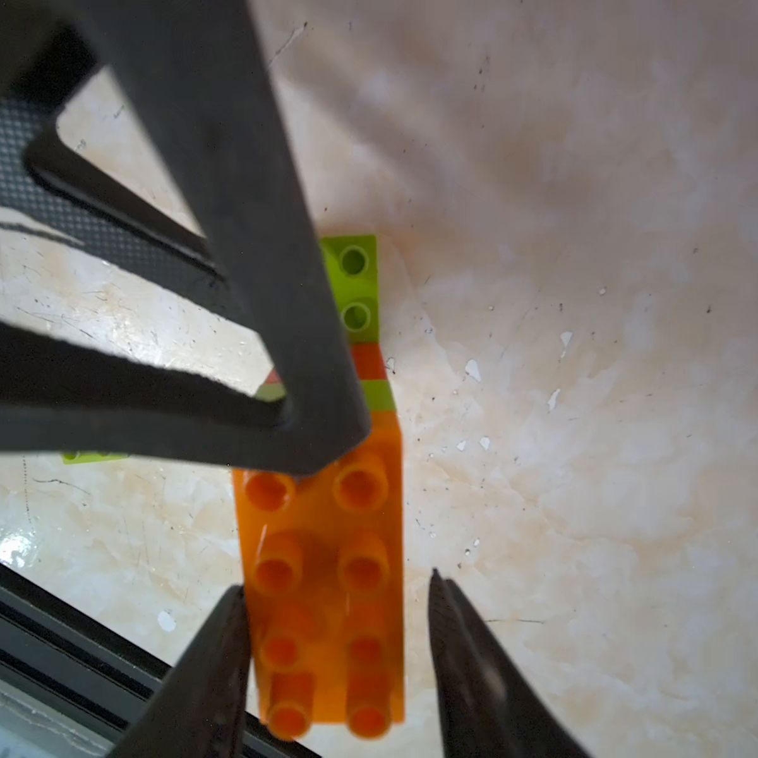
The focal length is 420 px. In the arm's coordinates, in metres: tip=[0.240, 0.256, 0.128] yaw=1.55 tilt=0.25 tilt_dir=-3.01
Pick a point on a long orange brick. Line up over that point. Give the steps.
Long orange brick: at (324, 590)
Going straight down, the gripper lands at: (341, 606)
Gap right in the picture ~ -0.002 m
Gap up in the picture ~ 0.012 m
Picture right, in the arm's axes = (cos(yaw), sin(yaw)) = (cos(1.55), sin(1.55)) = (0.021, 1.000)
Picture up, in the arm's axes = (-sin(yaw), cos(yaw)) = (-1.000, 0.021)
Move = gap right * picture right + gap up * picture up = -0.002 * (0.021, 1.000) + 0.012 * (-1.000, 0.021) = (-0.012, -0.002) m
New position = tip + move = (0.240, 0.256) + (-0.012, -0.002) = (0.228, 0.254) m
Distance to move = sqrt((-0.012)**2 + (-0.002)**2) = 0.012 m
Lined up already (within 0.02 m)? 0.012 < 0.02, so yes
